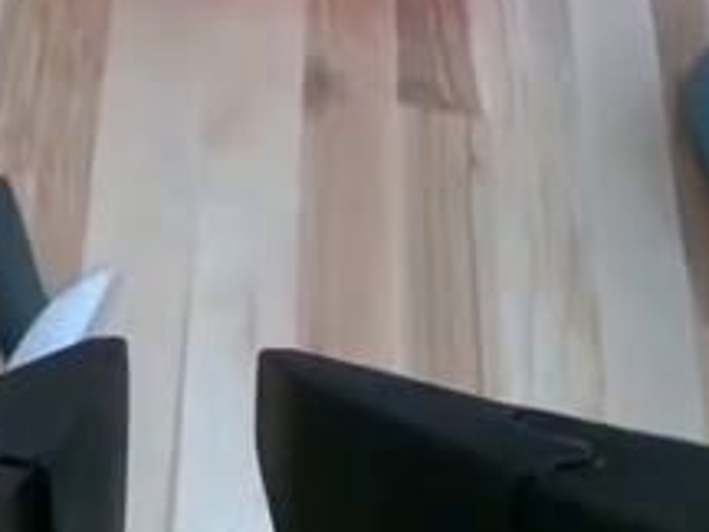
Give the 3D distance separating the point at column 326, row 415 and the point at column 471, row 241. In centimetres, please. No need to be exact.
about 38 centimetres
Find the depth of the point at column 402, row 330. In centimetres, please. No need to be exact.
about 45 centimetres
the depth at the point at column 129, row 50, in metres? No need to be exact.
about 0.45 metres
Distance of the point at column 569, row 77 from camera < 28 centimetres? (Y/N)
N
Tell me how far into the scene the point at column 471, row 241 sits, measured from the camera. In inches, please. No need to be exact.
about 19 inches
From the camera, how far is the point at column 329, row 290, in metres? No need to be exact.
about 0.44 metres
